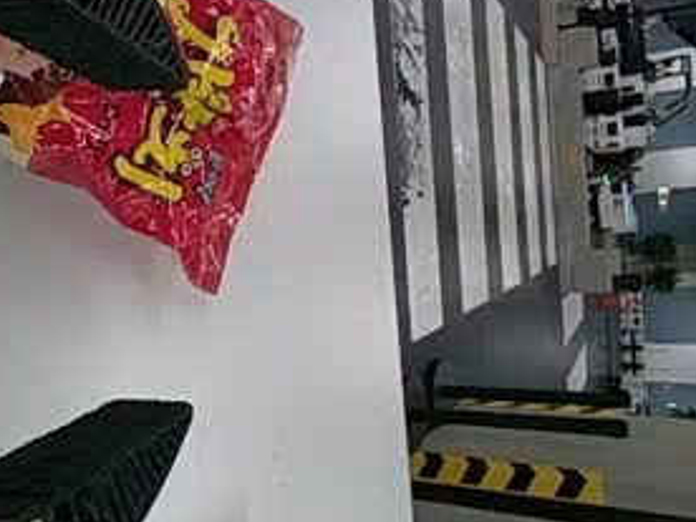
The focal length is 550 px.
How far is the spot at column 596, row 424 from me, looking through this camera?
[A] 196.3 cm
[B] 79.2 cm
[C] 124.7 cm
A
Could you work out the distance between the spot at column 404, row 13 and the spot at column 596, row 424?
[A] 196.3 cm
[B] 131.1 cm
A
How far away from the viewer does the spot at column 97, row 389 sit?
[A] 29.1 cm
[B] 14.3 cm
A
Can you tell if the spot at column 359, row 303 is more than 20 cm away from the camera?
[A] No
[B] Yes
B
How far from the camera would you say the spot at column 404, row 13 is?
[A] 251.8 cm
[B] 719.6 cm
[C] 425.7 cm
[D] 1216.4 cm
A
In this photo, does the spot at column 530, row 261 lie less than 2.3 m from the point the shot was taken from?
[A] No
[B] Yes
A
